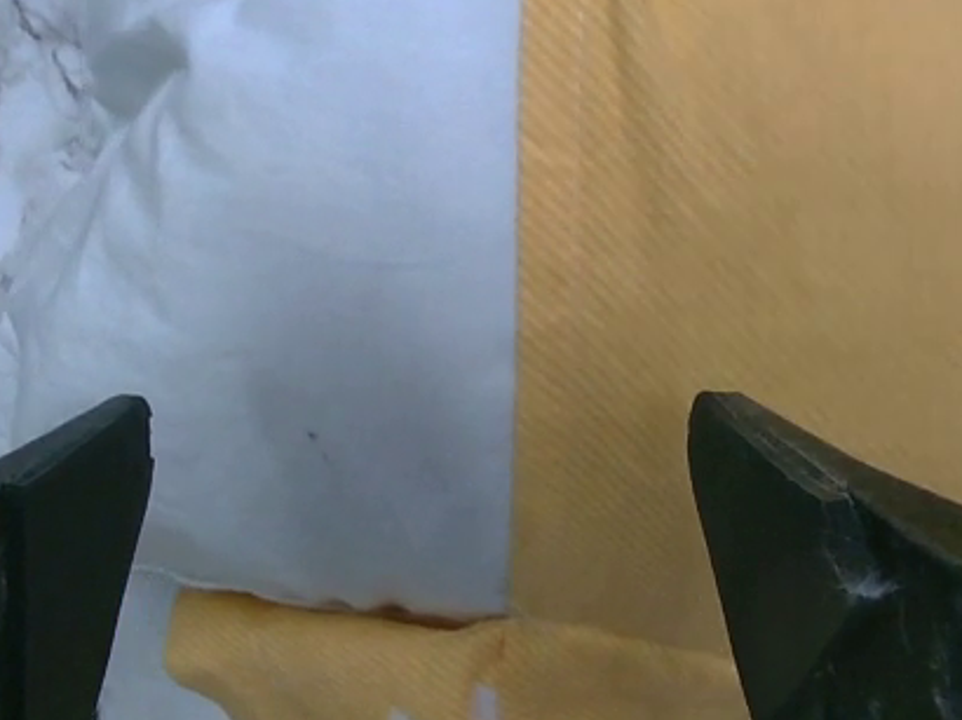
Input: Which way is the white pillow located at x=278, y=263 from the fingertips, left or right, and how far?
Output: Roughly 0.030 m left for the white pillow located at x=278, y=263.
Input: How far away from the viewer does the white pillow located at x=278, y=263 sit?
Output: 0.187 m or so.
